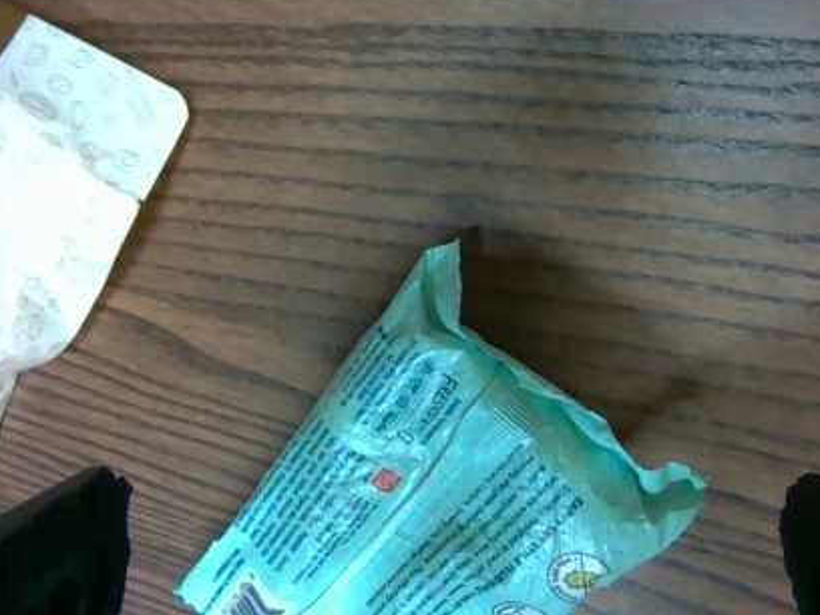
axial distance tip to the green packet at (453,507)	3 cm
gripper centering move for the green packet at (453,507)	Left: 0 cm, down: 3 cm
